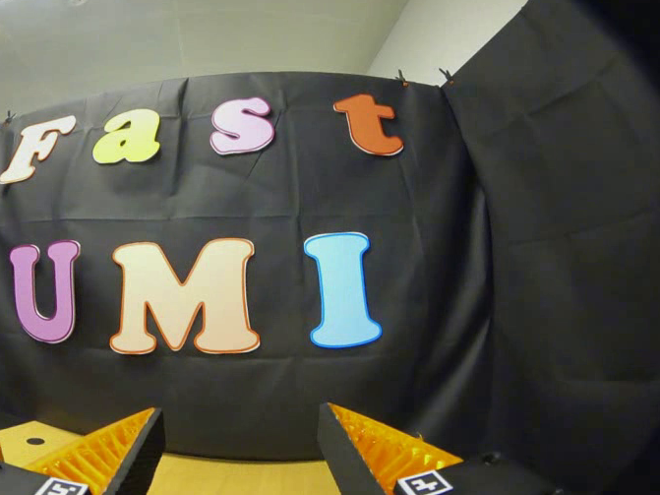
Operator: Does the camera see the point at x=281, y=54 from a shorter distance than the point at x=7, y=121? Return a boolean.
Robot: False
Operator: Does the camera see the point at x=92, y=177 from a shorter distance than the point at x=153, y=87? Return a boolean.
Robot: True
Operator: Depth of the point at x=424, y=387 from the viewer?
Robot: Around 0.710 meters
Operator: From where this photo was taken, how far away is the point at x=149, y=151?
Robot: Around 0.724 meters
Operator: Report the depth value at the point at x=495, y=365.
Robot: Around 0.722 meters
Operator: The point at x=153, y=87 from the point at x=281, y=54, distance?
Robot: Around 1.274 meters
